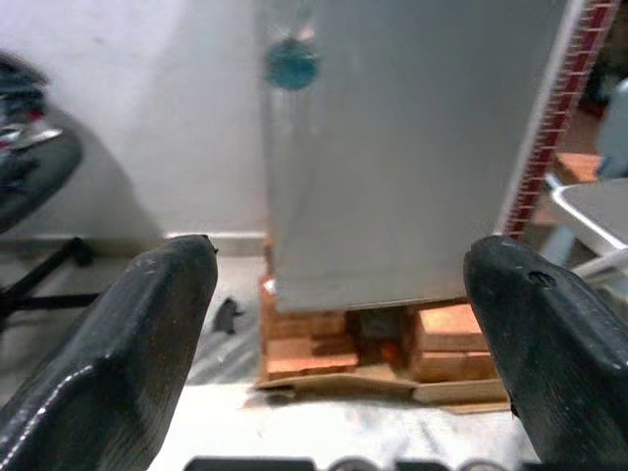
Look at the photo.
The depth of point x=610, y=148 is 930 millimeters.
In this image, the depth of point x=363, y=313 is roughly 1061 millimeters.
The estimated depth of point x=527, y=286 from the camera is 76 millimeters.
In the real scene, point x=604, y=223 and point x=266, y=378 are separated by 792 millimeters, point to point.
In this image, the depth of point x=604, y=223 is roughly 782 millimeters.
